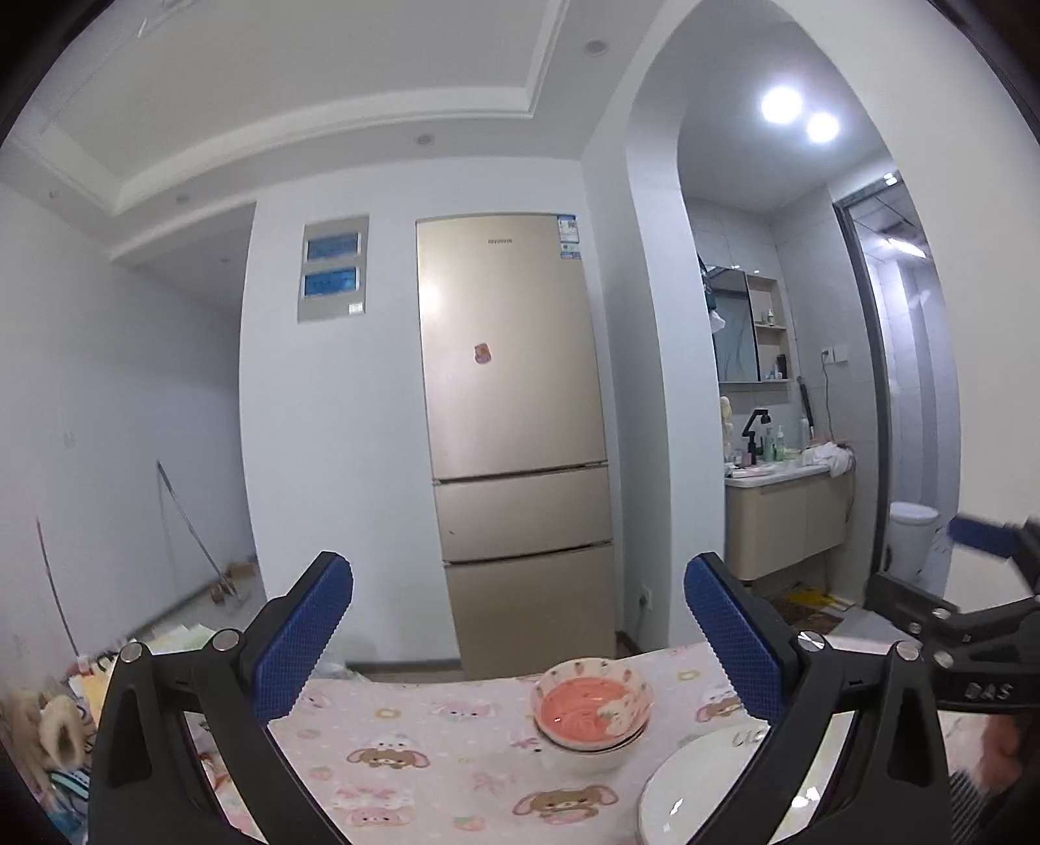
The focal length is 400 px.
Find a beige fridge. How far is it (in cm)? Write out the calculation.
Pixel: (514, 409)
Edges: (431, 451), (603, 436)
Size in the image = √((603 - 431)² + (451 - 436)²) = 173 px
Actual size ≈ 50.9 cm
Depth = focal length × actual size / size in the image = 400 × 50.9 / 173 = 117.7 cm
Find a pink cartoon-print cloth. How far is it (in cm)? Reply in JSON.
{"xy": [402, 764], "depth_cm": 32.3}
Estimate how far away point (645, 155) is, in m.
1.25
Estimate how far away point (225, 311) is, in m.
2.79
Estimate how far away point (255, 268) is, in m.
1.48
